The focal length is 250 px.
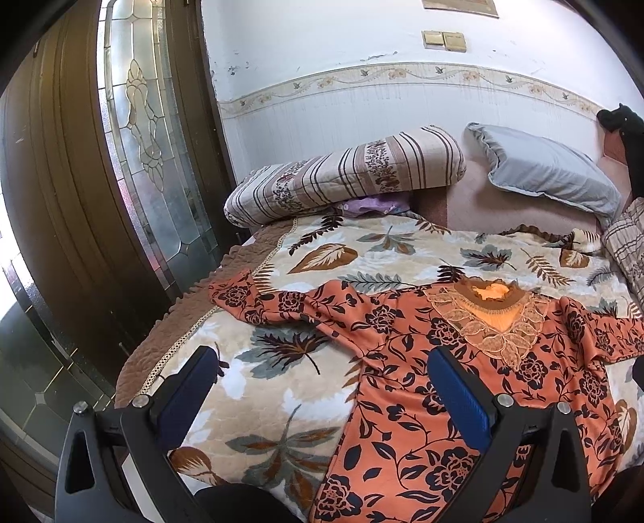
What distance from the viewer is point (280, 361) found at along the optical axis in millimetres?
365

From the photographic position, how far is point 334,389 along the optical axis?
1.045 ft

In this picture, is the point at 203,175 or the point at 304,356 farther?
the point at 203,175

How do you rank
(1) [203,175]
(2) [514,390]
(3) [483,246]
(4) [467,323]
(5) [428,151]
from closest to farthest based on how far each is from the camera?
(2) [514,390] → (4) [467,323] → (5) [428,151] → (3) [483,246] → (1) [203,175]

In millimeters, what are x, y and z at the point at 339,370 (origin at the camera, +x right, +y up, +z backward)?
(27, -138, -347)

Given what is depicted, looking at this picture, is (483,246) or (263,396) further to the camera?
(483,246)

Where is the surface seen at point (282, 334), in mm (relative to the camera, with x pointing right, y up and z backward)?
(-68, -102, -427)

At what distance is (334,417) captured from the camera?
28.0 centimetres

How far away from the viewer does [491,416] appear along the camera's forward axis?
0.183 ft

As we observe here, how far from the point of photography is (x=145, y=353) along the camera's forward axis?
387mm

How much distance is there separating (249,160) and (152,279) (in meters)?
0.743

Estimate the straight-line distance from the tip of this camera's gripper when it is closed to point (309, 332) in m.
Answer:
0.292

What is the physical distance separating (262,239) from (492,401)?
718mm

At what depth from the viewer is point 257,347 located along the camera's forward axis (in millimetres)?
398

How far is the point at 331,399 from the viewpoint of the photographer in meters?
0.305

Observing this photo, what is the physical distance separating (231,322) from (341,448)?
319mm

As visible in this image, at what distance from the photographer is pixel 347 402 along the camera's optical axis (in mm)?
296

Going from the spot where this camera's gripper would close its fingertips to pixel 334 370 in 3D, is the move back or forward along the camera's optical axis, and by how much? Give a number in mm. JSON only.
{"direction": "forward", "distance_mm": 215}

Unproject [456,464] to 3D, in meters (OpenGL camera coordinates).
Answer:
(0.157, -0.218, -0.192)

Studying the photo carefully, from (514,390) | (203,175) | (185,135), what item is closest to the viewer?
(514,390)

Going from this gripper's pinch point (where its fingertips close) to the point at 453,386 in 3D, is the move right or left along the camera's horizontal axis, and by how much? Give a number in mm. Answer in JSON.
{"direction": "right", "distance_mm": 53}

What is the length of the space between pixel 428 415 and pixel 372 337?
14.7 centimetres

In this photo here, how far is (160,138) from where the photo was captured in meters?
0.690

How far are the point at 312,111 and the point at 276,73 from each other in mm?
269

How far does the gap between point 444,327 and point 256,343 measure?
0.323 m

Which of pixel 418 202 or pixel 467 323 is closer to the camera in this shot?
pixel 467 323

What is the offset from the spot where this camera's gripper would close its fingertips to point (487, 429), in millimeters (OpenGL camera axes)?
(53, -14, 76)
